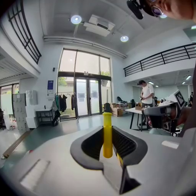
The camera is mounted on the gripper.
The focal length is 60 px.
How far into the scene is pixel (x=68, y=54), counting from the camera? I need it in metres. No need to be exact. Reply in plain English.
The z-distance from the camera to pixel (x=68, y=54) is 3.1 metres.
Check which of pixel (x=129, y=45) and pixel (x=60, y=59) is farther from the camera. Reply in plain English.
From the camera's viewpoint, the farther of pixel (x=129, y=45) and pixel (x=60, y=59) is pixel (x=129, y=45).
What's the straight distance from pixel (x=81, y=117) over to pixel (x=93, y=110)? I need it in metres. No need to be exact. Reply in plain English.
A straight line from pixel (x=81, y=117) to pixel (x=93, y=110) would be 0.9 metres long.
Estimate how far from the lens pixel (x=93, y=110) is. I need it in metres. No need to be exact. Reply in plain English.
The distance between the camera and pixel (x=93, y=110) comes out to 3.7 metres.
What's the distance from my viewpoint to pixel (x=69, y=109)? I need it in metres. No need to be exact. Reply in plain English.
The range from the camera to pixel (x=69, y=109) is 3.2 metres.
